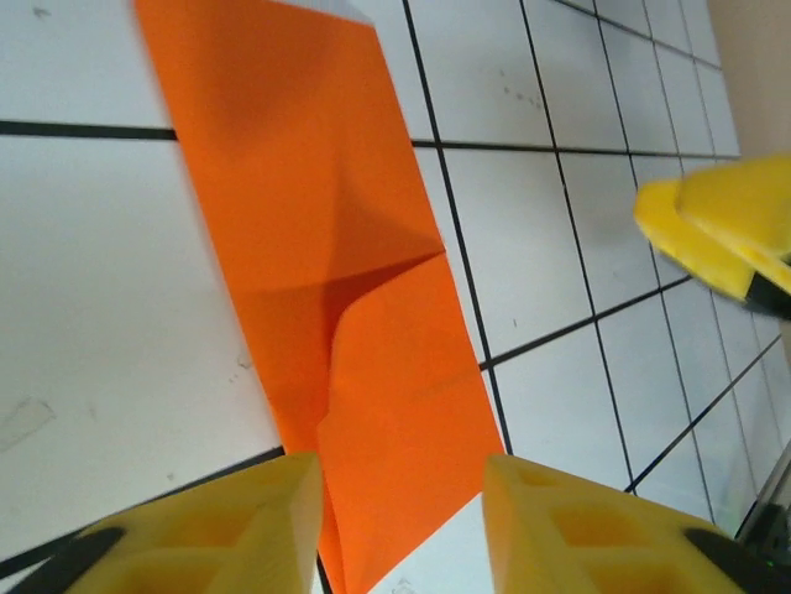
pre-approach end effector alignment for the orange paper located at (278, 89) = 4.1 centimetres to the left, 6.3 centimetres up
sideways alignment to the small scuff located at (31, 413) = 8.6 centimetres to the left
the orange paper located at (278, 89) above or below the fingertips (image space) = above
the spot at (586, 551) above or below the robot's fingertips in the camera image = below
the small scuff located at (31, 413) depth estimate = 11.3 centimetres
